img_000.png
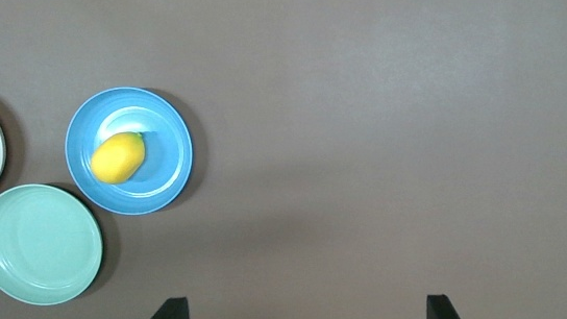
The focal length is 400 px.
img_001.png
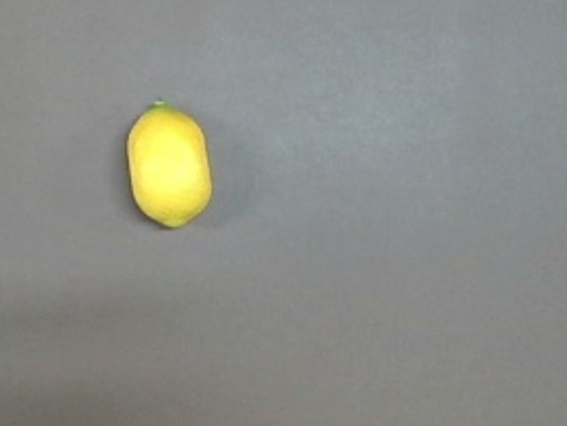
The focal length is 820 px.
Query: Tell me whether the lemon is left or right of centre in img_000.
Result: left
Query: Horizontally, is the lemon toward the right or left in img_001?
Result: left
